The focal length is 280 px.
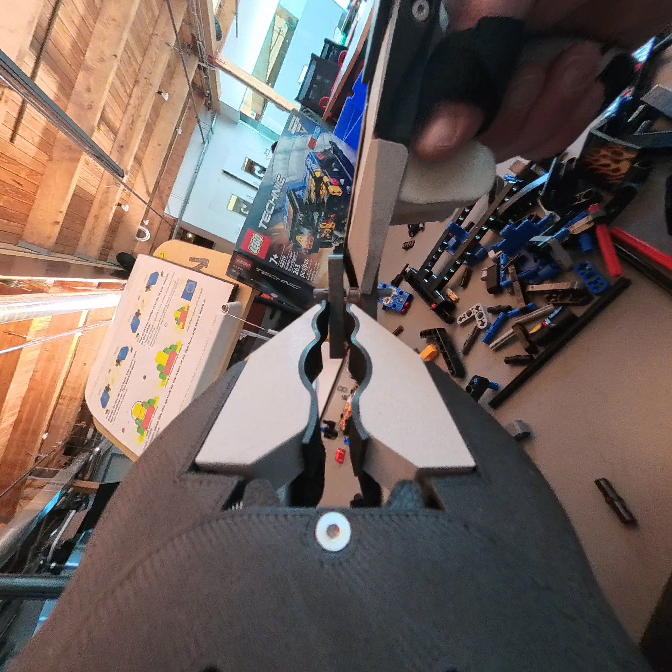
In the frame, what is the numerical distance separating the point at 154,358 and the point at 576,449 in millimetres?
489

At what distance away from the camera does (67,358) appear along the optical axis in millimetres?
4820

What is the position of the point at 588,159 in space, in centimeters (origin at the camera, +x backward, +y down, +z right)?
(-16.4, -10.3, 14.7)

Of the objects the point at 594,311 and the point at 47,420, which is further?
the point at 47,420

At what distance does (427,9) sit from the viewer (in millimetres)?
92

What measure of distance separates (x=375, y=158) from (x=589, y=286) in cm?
13.6

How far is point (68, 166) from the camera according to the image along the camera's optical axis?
138.82 inches

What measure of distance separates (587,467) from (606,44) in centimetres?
18.0

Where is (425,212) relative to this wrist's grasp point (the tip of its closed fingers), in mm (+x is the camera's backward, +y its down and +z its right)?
(-2, -52, 49)

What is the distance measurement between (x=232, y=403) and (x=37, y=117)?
16.639 ft

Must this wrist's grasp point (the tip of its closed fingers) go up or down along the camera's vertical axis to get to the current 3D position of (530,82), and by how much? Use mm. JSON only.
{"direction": "up", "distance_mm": 87}

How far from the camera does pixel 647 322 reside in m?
0.129

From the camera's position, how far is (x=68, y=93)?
340.2cm

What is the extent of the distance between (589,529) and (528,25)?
0.203m

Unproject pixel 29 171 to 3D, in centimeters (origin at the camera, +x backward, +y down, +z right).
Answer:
(-326.0, -190.0, -353.9)

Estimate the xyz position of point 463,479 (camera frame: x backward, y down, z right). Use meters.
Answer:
(-0.061, 0.031, 0.028)

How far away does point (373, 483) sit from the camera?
0.779 ft

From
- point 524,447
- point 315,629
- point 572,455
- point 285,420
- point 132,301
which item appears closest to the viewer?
point 315,629

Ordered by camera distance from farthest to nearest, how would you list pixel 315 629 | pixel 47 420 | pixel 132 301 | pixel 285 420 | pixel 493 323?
1. pixel 47 420
2. pixel 132 301
3. pixel 493 323
4. pixel 285 420
5. pixel 315 629

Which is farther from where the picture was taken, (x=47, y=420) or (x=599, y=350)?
(x=47, y=420)

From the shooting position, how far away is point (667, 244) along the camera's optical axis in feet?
0.435

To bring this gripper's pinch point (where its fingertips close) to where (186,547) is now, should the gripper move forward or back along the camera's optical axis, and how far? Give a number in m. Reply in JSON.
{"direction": "back", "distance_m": 0.104}

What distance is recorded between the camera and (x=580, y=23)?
10.7 centimetres

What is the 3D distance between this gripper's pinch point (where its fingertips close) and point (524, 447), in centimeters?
13.0

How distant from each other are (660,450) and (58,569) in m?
2.673

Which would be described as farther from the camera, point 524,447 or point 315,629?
point 524,447

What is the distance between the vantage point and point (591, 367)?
0.142 metres
